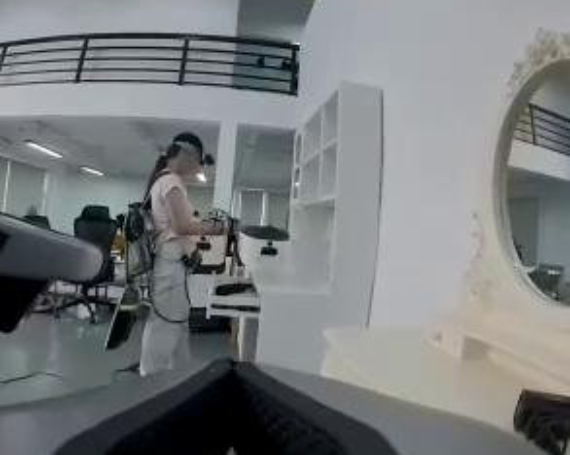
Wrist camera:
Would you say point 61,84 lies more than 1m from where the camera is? Yes.
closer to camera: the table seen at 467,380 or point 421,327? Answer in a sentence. The table seen at 467,380 is the nearer one.
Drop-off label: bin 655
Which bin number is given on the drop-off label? Bin 655
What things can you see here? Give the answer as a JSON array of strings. ["person", "backpack", "head-mounted gear", "white shelf unit", "oval mirror with ornate frame", "cream vanity table", "black office chair", "balcony railing", "ceiling lights"]
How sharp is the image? It is somewhat soft and low in detail.
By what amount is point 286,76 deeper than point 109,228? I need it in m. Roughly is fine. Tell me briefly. Roughly 0.8m.
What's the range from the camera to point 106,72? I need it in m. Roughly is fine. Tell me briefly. Roughly 3.1m.
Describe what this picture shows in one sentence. A person with a backpack and head-mounted gear stands beside a white shelf unit in a bright indoor space, with a cream vanity and an ornate oval mirror on the right.
